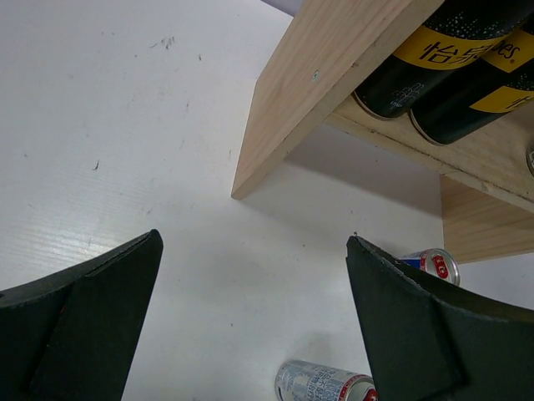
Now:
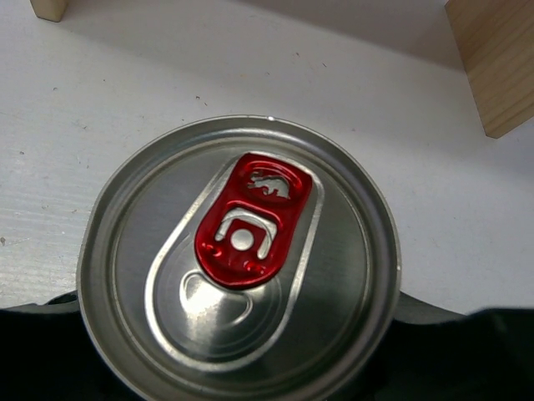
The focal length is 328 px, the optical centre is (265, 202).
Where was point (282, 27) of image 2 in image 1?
[345, 192]
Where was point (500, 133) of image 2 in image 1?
hidden
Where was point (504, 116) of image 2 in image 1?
[456, 257]
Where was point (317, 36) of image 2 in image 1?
[363, 198]
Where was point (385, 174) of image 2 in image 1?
hidden
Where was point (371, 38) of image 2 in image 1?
[392, 196]
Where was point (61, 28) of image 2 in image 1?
[242, 204]
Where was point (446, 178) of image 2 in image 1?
hidden
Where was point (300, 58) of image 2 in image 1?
[353, 215]
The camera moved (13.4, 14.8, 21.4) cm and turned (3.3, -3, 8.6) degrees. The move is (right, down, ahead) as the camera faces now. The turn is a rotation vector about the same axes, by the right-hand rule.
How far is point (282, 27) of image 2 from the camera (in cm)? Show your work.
Match in image 1: (345, 192)
Lens distortion: small
With the camera's turn undone = (345, 192) rotated by (-3.3, 3, -8.6) degrees = (362, 198)
Disparity in y = 198 - 27 = 171 px
Pixels from centre = 198 - 202 = -4 px
Depth = (focal length * move down - pixels from centre * move ahead) / disparity = (328 * 14.8 - (-4) * 21.4) / 171 = (4854.4 - (-85.6)) / 171 = 4940 / 171 = 28.9 cm
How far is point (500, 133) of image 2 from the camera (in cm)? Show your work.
Match in image 1: hidden, so can't triangulate
Estimated depth ≈ 30.4 cm
